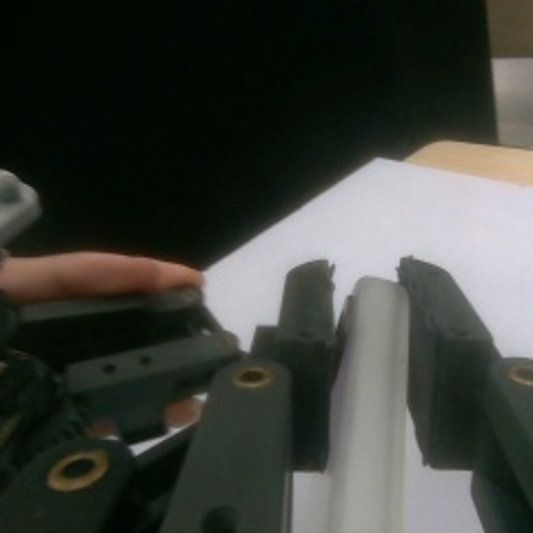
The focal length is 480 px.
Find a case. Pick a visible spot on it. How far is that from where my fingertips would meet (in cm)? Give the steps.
Where the fingertips would meet: at (360, 295), depth: about 11.2 cm
Case: at (367, 389), depth: about 7.9 cm
Ahead = object depth - fingertip depth = 7.9 - 11.2 = -3.3 cm
Right of the fingertips: about -0.1 cm
Down from the fingertips: about 1.3 cm
Distance = sqrt(ahead^2 + right^2 + down^2) = sqrt((-3.3)^2 + (-0.1)^2 + 1.3^2) = 3.5 cm
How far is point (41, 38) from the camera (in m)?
0.792
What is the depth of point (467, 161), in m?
0.541
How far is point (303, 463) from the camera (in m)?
0.076
